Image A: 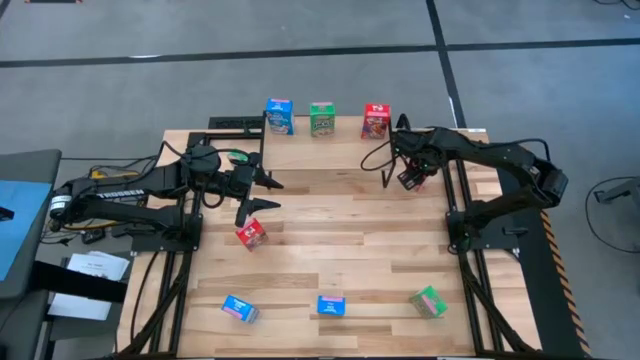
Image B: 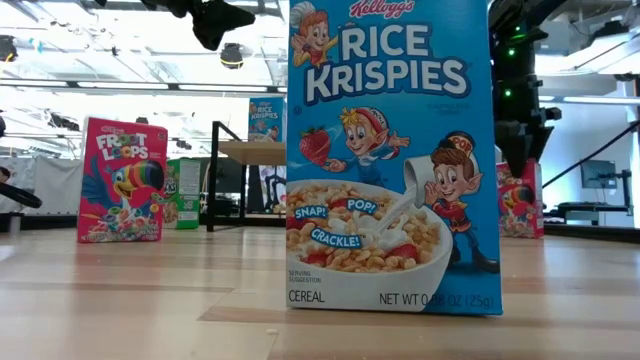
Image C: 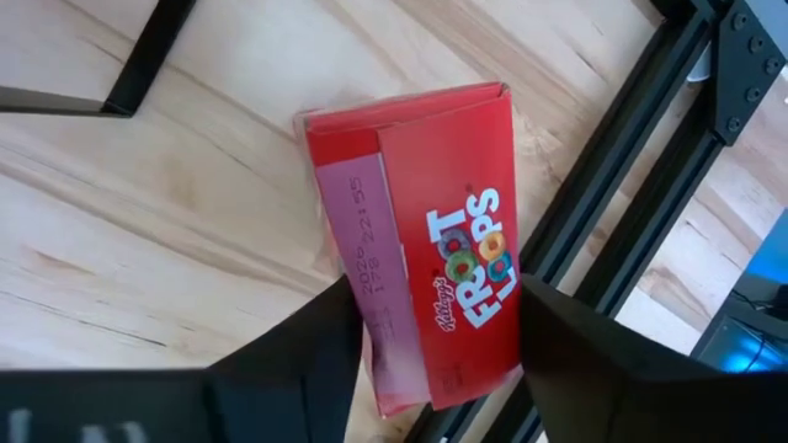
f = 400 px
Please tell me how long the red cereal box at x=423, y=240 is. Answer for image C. 7.1 centimeters
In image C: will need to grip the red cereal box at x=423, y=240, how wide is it 3.8 centimeters
